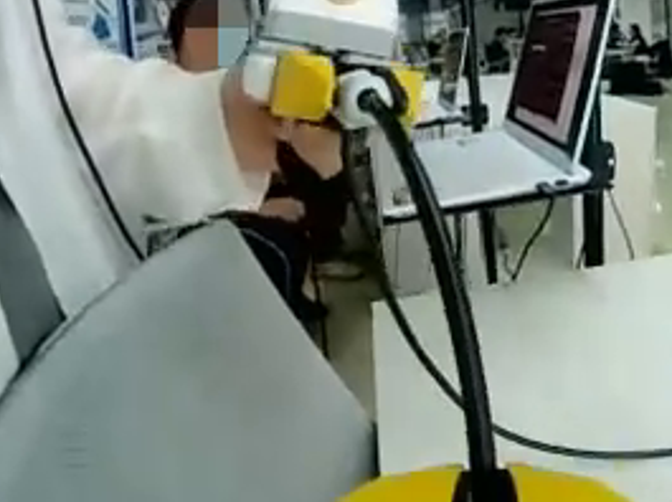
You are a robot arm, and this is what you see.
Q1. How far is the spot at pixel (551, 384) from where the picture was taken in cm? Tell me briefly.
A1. Depth: 48.3 cm.

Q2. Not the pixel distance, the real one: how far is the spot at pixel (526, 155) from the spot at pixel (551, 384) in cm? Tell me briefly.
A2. ~37.3 cm

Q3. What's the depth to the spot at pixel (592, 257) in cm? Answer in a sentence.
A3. It's roughly 79.8 cm from the lens.

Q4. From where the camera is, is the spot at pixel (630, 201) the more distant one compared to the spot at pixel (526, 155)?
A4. yep

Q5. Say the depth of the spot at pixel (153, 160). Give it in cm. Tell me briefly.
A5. Depth: 36.5 cm.

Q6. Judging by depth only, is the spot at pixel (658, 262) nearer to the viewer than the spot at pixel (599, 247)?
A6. yep

